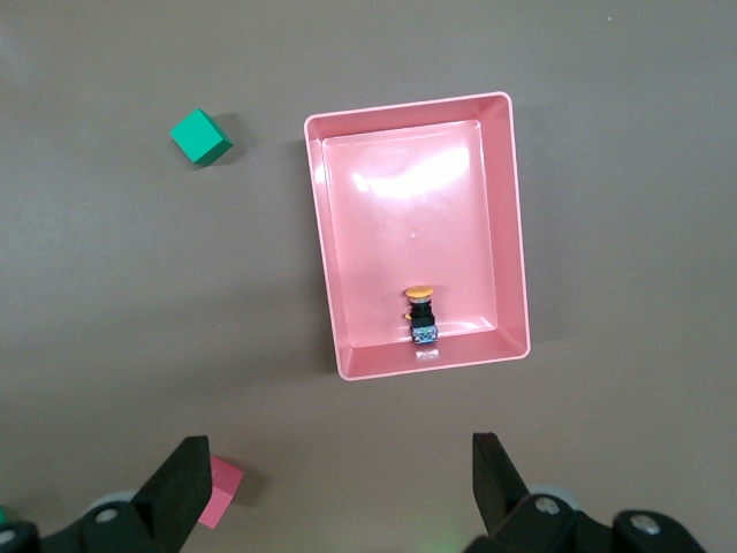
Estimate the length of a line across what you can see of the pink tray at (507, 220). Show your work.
True span ~ 33.7 cm
Opposite edges: (406, 105), (439, 369)
Span in pixels = sqrt((439 - 406)**2 + (369 - 105)**2) = 266 px
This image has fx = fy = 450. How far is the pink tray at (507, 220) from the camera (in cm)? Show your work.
Depth = focal length * true span / span in pixels = 450 * 33.7 / 266 = 57.0 cm
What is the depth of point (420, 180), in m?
0.619
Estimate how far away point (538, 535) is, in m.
0.094
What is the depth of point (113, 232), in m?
0.627
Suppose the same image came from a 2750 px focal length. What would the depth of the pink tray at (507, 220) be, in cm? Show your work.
Depth = focal length * true span / span in pixels = 2750 * 33.7 / 266 = 348.4 cm
